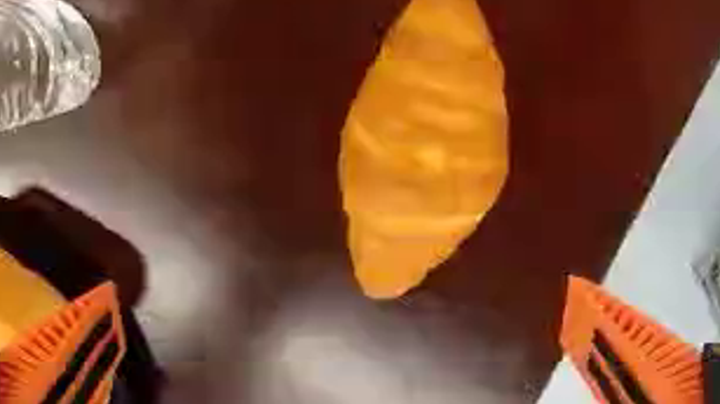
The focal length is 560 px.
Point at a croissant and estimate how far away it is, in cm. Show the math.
Pixel: (425, 125)
Endpoints: (341, 138), (507, 138)
Apparent span = 507 - 341 = 166 px
Real span: about 6.6 cm
Distance = focal length * real span / apparent span = 560 * 6.6 / 166 = 22.3 cm
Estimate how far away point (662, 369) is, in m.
0.132
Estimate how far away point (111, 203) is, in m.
0.349
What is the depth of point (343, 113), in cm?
27.0
